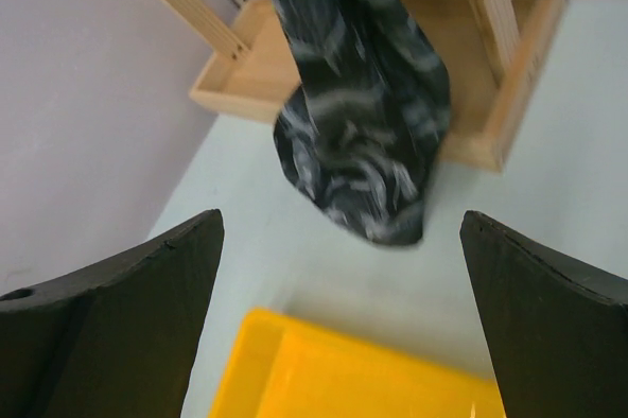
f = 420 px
Compute the distance between the fingertips and the fabric at (x=359, y=133). Answer: 218 mm
